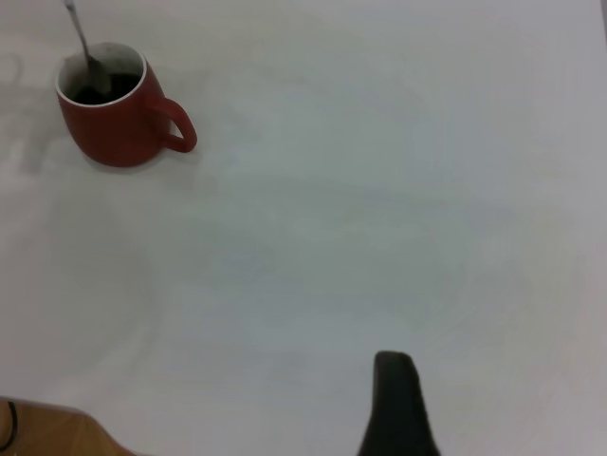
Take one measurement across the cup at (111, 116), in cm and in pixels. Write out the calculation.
Physical size ≈ 9.5 cm
Endpoints: (76, 144), (157, 82)
Size in the image = √((157 − 76)² + (144 − 82)²) = 102 px
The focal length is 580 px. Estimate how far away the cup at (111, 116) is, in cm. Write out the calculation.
Distance from the camera = focal length × physical size ÷ size in the image = 580 × 9.5 ÷ 102 = 54.0 cm
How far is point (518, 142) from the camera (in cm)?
58.6
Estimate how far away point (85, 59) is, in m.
0.54
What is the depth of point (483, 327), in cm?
48.8
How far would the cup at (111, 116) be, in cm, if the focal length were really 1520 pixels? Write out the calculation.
Distance from the camera = focal length × physical size ÷ size in the image = 1520 × 9.5 ÷ 102 = 141.6 cm
